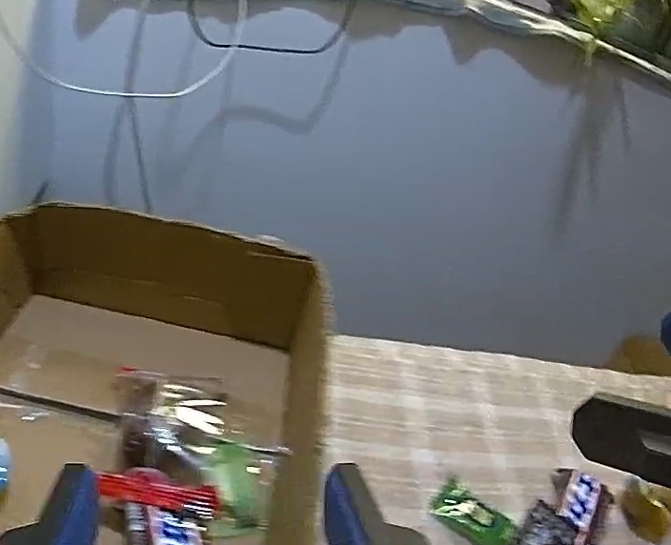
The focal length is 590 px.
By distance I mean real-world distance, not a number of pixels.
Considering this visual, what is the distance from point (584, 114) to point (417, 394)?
0.581 metres

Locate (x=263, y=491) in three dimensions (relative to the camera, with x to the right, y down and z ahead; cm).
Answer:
(-2.9, 9.5, 24.2)

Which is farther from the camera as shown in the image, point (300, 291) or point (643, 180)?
point (643, 180)

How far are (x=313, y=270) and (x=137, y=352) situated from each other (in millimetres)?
101

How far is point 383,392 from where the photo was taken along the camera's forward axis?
1.061ft

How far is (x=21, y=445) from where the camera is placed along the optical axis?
224 millimetres

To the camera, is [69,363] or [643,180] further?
[643,180]

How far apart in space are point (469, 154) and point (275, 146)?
0.253 metres

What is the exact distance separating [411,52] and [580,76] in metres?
0.240

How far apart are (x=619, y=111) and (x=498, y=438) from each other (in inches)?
24.16

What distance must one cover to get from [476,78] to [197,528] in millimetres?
645

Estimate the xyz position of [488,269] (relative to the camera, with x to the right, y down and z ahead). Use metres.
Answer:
(0.228, -0.008, 0.854)

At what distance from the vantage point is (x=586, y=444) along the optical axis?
142mm

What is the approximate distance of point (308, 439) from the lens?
222 millimetres

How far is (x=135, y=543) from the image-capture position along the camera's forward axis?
0.186 m

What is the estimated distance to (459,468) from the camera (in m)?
0.292

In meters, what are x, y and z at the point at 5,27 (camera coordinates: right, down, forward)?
(-0.291, -0.238, 0.447)

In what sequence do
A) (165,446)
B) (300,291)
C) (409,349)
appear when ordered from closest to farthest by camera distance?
(165,446) < (300,291) < (409,349)

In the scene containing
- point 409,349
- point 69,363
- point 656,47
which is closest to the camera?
point 69,363

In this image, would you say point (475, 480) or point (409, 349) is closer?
point (475, 480)

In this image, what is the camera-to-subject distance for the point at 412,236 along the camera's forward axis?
2.657 ft

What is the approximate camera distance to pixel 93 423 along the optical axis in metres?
0.246

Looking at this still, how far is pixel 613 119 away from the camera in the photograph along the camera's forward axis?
2.446 ft
